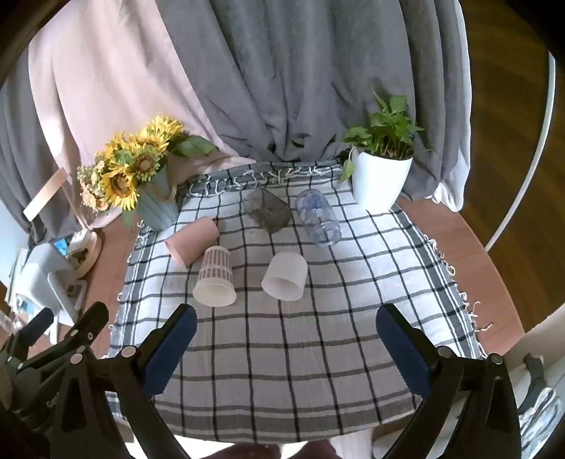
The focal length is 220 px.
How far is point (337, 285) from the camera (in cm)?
38.3
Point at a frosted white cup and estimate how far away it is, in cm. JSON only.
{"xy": [285, 277], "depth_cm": 32.6}
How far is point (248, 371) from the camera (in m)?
0.293
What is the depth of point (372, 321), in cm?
32.9
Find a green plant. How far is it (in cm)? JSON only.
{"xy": [381, 173], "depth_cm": 40.2}
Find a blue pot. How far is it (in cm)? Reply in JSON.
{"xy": [158, 207], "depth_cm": 46.5}
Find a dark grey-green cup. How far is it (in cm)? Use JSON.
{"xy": [268, 209], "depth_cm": 46.7}
